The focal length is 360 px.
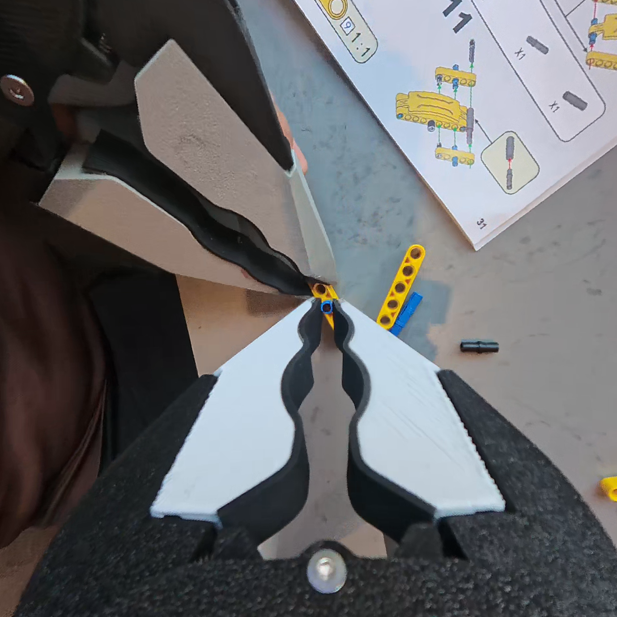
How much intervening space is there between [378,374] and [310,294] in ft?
0.258

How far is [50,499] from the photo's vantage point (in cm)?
30.4

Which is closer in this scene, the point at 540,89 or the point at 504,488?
the point at 504,488

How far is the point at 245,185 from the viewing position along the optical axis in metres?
0.113

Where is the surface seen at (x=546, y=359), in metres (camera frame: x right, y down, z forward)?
(0.111, 0.024, 0.158)

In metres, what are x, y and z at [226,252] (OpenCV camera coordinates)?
(-0.029, -0.019, 0.135)

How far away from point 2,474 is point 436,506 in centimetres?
30.8

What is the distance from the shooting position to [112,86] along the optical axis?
11.2 cm

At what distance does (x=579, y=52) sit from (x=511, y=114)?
30 millimetres

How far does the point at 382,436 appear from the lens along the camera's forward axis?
7.5 centimetres

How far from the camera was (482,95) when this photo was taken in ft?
0.483

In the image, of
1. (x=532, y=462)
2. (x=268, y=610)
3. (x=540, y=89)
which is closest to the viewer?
(x=268, y=610)

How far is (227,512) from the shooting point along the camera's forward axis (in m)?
0.061

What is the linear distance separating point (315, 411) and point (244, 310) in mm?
63

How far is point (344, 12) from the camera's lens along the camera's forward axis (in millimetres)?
148

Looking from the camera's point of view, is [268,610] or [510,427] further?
[510,427]

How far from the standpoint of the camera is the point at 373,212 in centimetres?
16.3

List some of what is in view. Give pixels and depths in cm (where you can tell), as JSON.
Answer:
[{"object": "instruction booklet", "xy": [504, 50], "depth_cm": 14.3}, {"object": "loose yellow beam", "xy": [401, 285], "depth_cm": 16.4}, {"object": "black pin", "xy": [479, 346], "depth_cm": 15.8}, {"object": "blue pin", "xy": [406, 313], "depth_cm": 16.2}, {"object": "short yellow beam", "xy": [322, 294]}]
